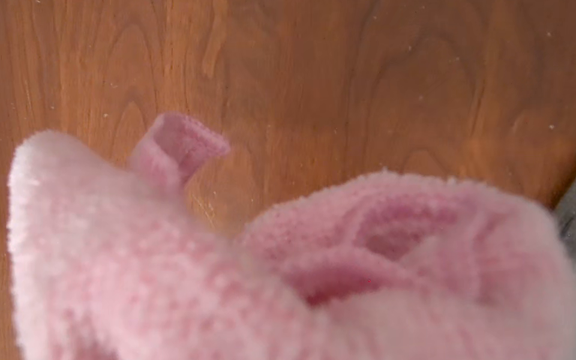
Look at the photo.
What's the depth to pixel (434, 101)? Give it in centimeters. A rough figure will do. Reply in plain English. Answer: The z-distance from the camera to pixel (434, 101) is 19cm.
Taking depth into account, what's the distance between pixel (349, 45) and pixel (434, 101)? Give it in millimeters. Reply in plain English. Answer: The distance from pixel (349, 45) to pixel (434, 101) is 43mm.
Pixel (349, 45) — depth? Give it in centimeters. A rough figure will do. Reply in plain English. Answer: From the viewpoint of this photo, pixel (349, 45) is 20cm away.
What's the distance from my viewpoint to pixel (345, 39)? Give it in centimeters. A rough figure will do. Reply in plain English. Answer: The z-distance from the camera to pixel (345, 39) is 20cm.
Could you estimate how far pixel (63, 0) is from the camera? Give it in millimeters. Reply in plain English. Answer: The depth of pixel (63, 0) is 217mm.
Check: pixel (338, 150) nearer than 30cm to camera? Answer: yes
